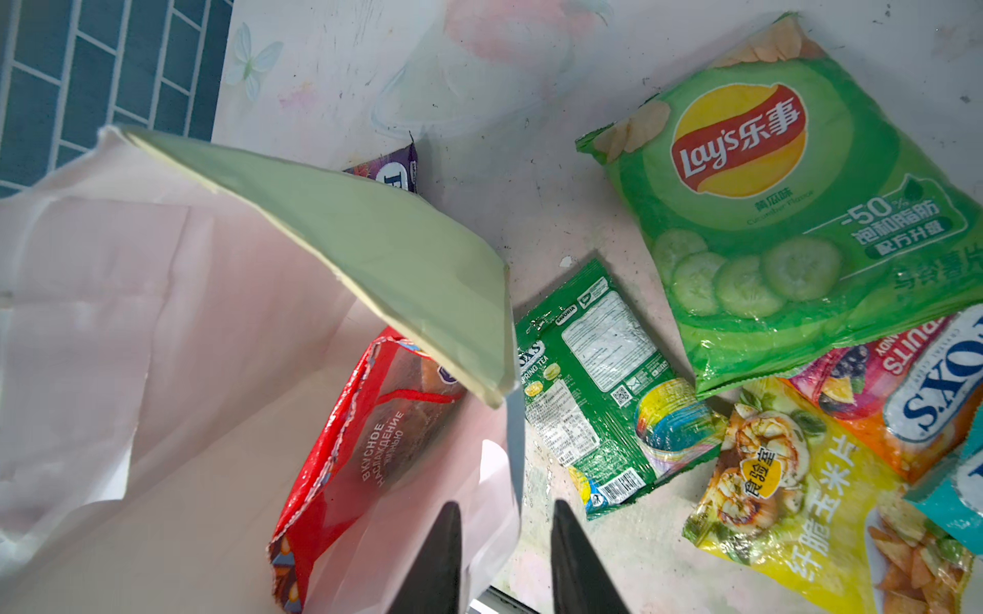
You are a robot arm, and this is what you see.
The small green packet at pixel [616, 414], left of the hand or right of it?
Right.
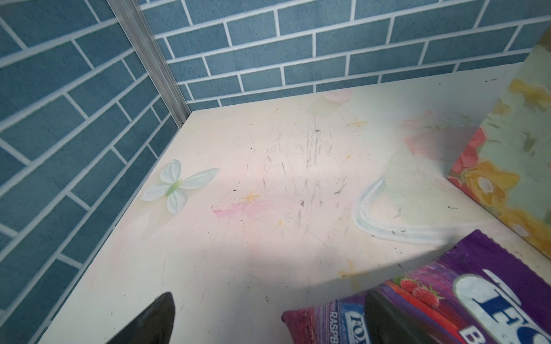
The purple candy packet, left of the hand or right of it?
Right.
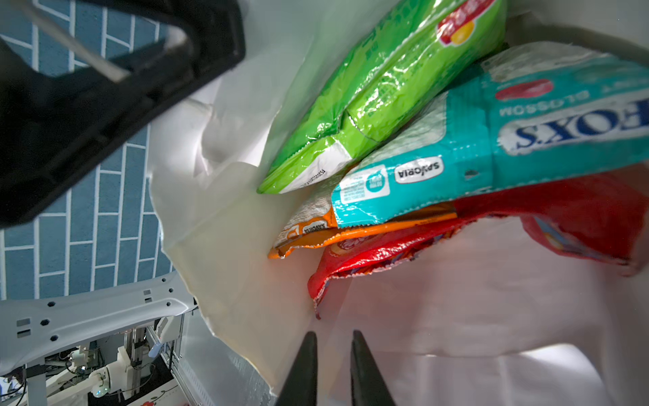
The green packet at pixel [431, 36], left of the hand or right of it?
Right.
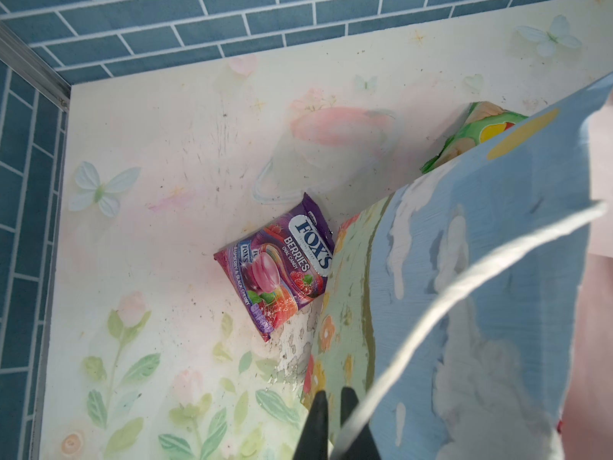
The large red packet, left of the hand or right of it?
Left.
